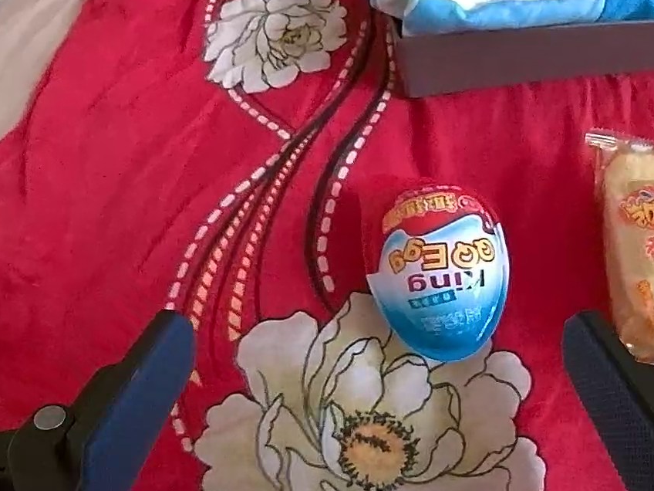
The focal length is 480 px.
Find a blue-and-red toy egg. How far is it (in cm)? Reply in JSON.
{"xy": [441, 266], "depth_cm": 14.8}
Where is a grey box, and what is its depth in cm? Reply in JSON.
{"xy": [615, 50], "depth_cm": 20.8}
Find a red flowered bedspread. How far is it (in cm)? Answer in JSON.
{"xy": [82, 193], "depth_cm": 20.6}
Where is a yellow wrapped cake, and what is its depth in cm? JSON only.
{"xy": [653, 262], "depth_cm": 15.4}
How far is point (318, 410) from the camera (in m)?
0.159
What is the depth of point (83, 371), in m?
0.160
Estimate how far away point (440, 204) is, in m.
0.158
